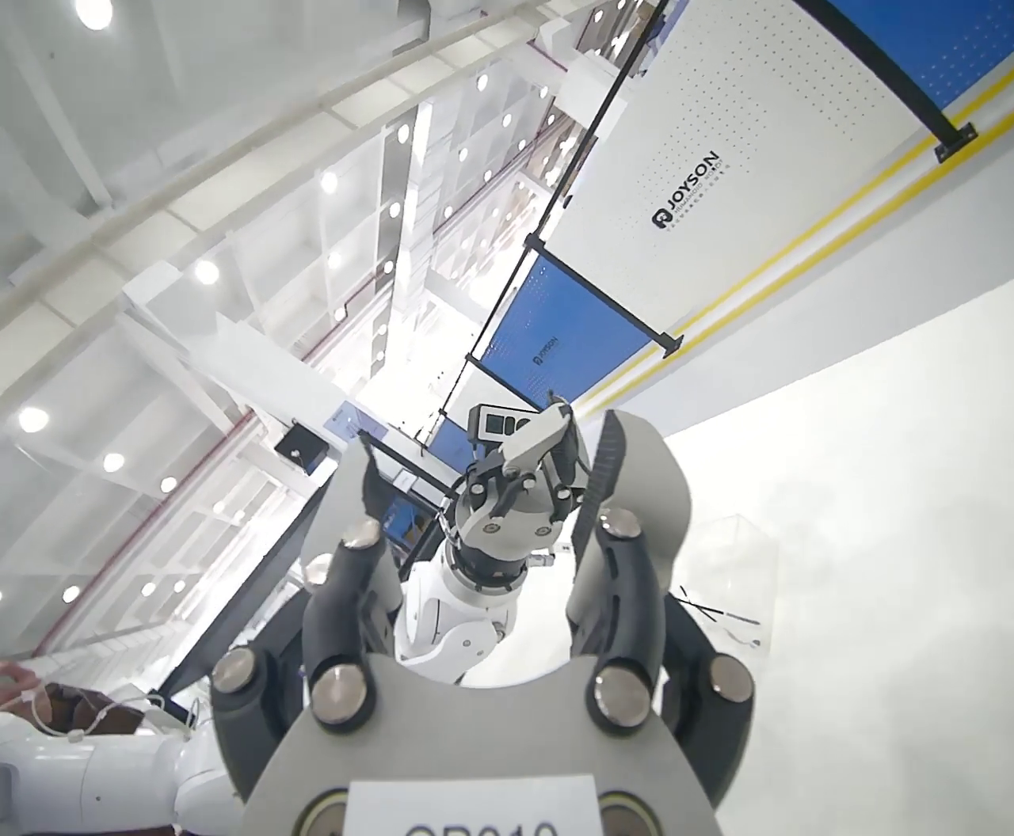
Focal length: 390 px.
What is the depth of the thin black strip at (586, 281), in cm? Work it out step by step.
Physical span ≈ 101.1 cm
Edge pixels: (528, 236), (674, 349)
Span in pixels = √((674 − 528)² + (349 − 236)²) = 185 px
Distance from the camera = focal length × physical span ÷ span in pixels = 390 × 101.1 ÷ 185 = 213.1 cm
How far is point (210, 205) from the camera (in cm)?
252.2
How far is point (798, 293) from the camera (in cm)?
140.5
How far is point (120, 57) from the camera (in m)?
1.951
